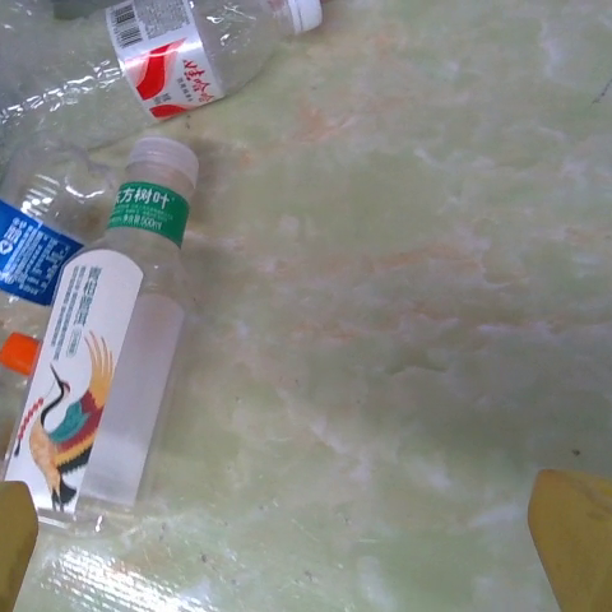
Suppose the picture is shown in a mirror. Does the red-white label near x=156, y=38 then appear on the right?
Answer: yes
Sweeping your eyes right to left across the picture, which one do you see second, the orange cap near x=17, y=356 or the red-white label near x=156, y=38?
Answer: the orange cap
Which way, left or right, should the robot turn its wrist to bring the orange cap near x=17, y=356 to the middle of the picture?
Answer: left
If y increases upward from the bottom of the image, is the y of the orange cap near x=17, y=356 minus the y of the red-white label near x=156, y=38 positive or negative?
Answer: negative
In the camera image, which side of the white-capped bottle near x=98, y=385, left or right, is the one nearer the gripper?
Answer: right
